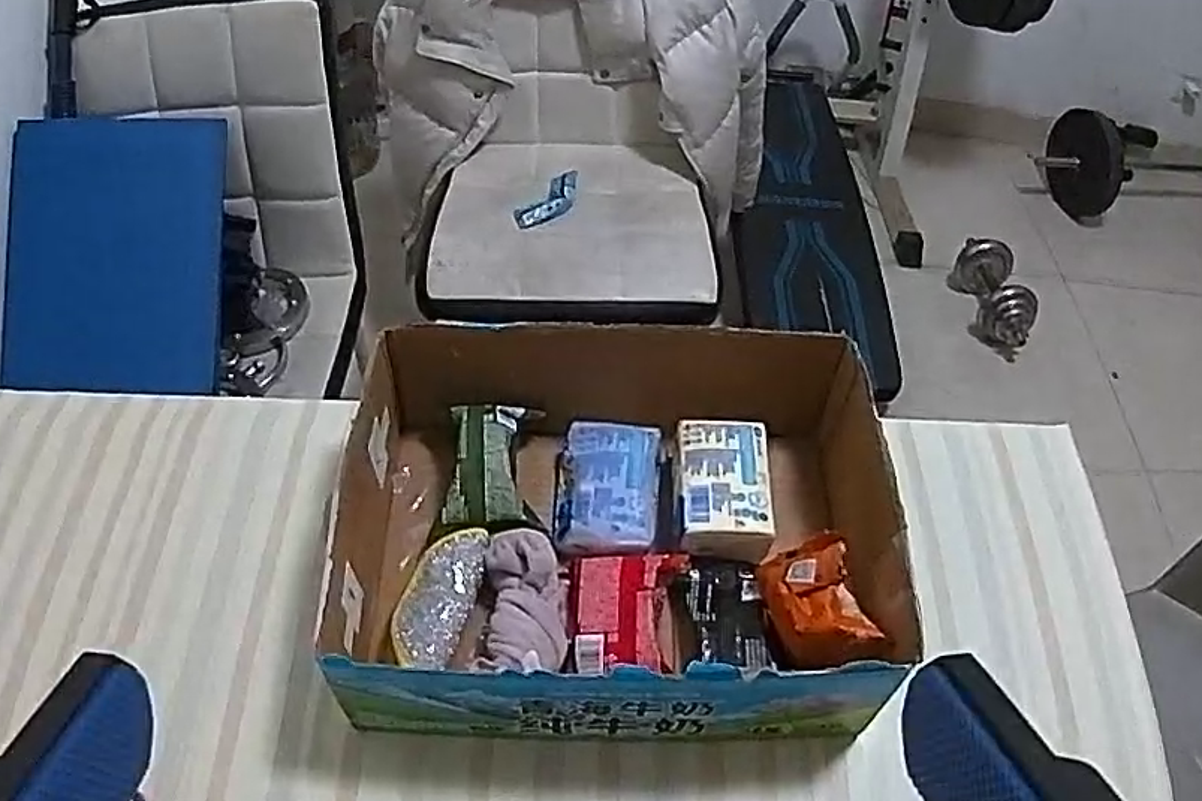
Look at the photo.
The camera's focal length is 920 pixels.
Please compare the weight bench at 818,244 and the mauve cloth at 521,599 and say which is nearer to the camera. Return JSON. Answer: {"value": "mauve cloth"}
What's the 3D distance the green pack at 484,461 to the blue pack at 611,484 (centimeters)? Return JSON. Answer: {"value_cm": 8.2}
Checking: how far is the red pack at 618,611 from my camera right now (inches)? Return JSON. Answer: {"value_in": 20.8}
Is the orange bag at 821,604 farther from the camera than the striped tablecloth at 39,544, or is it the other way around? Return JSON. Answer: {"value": "striped tablecloth"}
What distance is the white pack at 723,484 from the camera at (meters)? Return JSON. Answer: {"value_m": 0.566}
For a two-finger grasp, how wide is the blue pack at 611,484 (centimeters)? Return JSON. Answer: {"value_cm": 6.4}
